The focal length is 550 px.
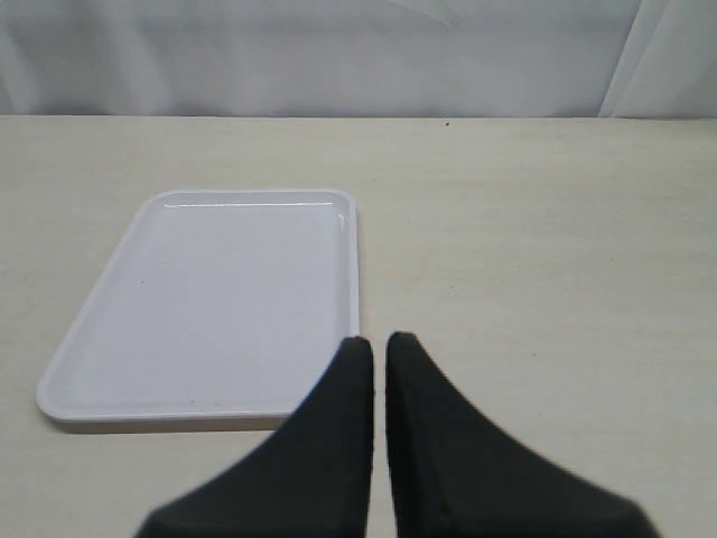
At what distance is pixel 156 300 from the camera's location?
42.6cm

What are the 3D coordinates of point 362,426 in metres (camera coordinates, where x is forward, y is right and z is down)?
(0.079, 0.001, 0.026)

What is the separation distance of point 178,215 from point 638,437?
41.1 centimetres

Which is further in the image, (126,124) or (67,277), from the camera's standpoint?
(126,124)

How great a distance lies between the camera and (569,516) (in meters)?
0.05

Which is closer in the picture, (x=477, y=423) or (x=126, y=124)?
(x=477, y=423)

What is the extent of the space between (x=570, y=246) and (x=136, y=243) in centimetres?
38.0

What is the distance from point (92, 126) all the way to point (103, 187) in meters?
0.17

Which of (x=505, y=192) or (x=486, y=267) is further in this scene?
(x=505, y=192)

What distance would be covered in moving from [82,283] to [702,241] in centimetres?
53.1

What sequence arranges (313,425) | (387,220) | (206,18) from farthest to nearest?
1. (206,18)
2. (387,220)
3. (313,425)

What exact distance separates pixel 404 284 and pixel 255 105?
14.85 inches

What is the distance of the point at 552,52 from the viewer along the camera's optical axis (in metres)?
0.67

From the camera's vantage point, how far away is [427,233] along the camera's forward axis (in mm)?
503

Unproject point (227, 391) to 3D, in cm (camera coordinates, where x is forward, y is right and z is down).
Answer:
(35.6, -8.3, 9.3)

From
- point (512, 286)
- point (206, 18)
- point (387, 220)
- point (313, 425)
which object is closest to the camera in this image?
point (313, 425)

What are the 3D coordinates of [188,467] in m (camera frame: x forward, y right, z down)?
(0.314, -0.095, 0.125)

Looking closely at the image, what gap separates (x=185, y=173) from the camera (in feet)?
1.95

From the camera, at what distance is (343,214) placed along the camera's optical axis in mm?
521

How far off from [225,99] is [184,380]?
44.1cm

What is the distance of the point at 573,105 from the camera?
2.343 ft

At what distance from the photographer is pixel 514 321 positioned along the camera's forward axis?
41.2cm

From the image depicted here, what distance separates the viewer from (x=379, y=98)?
70.4 centimetres
